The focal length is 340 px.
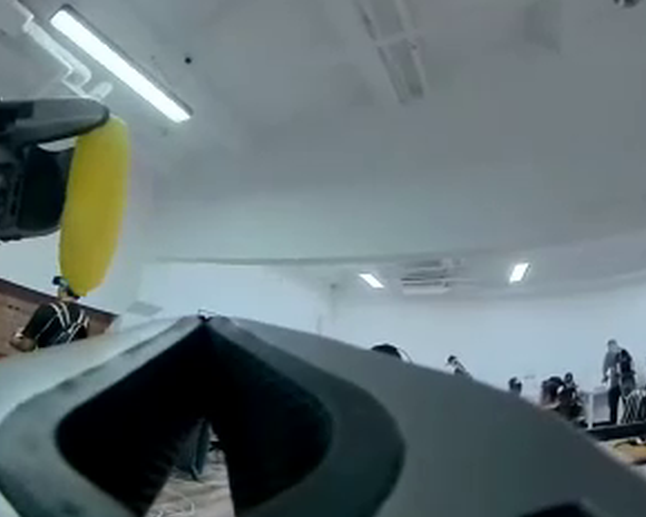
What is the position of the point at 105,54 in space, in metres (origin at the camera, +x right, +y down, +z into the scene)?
(-1.267, -1.181, 1.451)

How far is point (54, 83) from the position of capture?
1.478 metres

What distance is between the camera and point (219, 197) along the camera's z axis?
3.268m

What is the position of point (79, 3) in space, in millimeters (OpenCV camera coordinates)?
(-1628, -1713, 1431)

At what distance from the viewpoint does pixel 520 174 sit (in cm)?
230.9

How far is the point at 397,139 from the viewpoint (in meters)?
2.682

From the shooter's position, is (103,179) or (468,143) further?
(468,143)

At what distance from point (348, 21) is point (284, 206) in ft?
5.342

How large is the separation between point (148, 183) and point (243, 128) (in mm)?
1371

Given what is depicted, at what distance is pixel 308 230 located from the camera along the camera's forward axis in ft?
9.316

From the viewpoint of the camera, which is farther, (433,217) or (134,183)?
(134,183)

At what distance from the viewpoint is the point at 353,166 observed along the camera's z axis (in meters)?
2.792

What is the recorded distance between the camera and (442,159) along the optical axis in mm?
2532

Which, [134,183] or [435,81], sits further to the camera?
[134,183]

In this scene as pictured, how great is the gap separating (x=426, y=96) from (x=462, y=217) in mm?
1035

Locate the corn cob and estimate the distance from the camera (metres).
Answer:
[94,201], 0.229 metres

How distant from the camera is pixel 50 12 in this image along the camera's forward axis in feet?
4.602

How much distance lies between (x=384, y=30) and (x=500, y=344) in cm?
609.3
